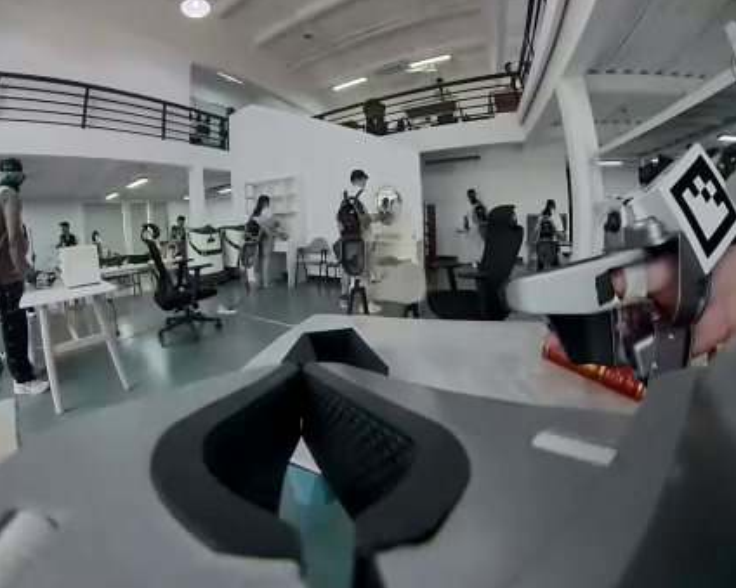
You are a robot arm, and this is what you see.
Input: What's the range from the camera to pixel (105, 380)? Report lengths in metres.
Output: 1.37
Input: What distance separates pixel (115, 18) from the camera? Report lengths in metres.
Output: 1.52
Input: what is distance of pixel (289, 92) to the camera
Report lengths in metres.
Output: 6.09
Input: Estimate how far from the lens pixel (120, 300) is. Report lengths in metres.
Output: 3.06
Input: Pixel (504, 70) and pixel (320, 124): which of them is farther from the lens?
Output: pixel (504, 70)
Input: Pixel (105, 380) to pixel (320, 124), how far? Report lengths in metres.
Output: 4.50
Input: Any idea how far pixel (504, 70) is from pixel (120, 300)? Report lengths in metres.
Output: 10.21
